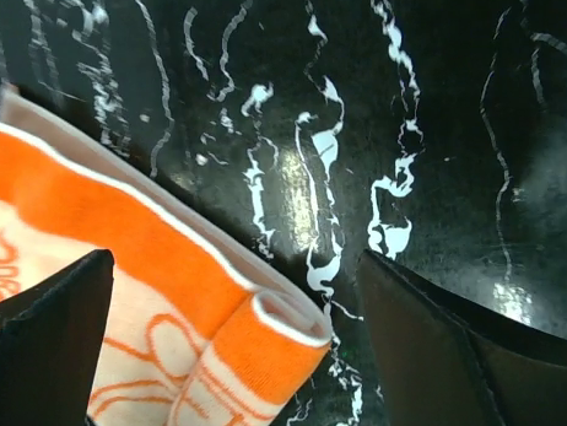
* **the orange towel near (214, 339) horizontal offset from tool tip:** Left 13 mm
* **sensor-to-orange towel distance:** 276 mm
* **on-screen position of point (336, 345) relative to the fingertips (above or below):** Below
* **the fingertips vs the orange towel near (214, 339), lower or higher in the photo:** Higher
